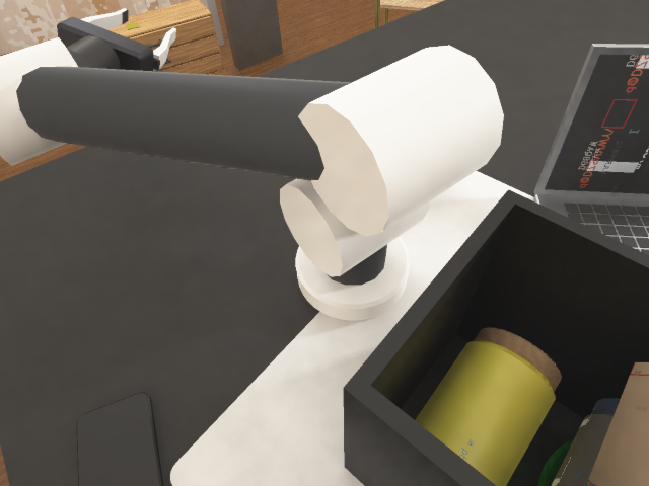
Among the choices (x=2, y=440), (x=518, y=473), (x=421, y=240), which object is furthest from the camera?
(x=421, y=240)

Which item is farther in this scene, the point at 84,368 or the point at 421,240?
the point at 421,240

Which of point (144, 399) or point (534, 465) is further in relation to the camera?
point (144, 399)

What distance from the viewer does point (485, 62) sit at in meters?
0.85

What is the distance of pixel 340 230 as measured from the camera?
38.4 centimetres

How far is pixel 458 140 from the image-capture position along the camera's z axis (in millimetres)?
293

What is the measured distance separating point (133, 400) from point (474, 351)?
0.35m

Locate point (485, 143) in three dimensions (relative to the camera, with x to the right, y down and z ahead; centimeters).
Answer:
(11.8, -7.4, 31.2)

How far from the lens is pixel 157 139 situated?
1.262ft

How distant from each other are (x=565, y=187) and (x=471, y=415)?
1.350 ft

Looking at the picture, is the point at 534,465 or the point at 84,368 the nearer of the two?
the point at 534,465

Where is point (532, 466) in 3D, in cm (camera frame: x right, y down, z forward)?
(19.7, 21.1, 40.1)

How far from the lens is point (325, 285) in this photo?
497 mm

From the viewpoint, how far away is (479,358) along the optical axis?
1.131ft

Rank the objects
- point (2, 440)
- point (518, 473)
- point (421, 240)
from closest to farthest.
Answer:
point (518, 473) < point (2, 440) < point (421, 240)

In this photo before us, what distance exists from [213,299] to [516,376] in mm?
355

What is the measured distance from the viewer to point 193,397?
0.46 m

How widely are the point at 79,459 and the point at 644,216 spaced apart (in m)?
0.73

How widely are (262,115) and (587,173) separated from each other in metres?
0.47

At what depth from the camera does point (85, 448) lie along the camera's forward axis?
1.385ft

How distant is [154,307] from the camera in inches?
20.82

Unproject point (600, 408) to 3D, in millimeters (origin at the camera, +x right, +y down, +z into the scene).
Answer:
(218, 131, 334)

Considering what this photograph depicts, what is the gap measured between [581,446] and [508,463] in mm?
58
